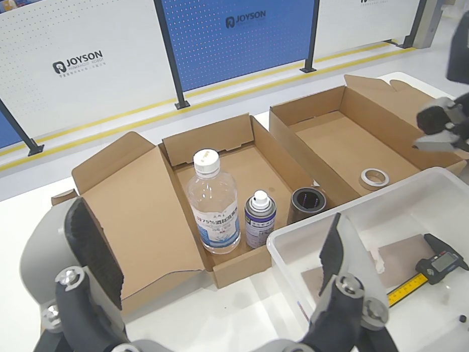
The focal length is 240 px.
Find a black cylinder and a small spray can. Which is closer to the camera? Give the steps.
Black cylinder: at (304, 204), depth ≈ 37.8 cm
Small spray can: at (258, 219), depth ≈ 33.5 cm
Comparison: 33.5 < 37.8
Closer: small spray can
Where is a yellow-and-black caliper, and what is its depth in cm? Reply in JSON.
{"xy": [433, 267], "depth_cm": 32.5}
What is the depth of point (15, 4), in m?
1.61
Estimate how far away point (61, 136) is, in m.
2.30
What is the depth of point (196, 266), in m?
0.32
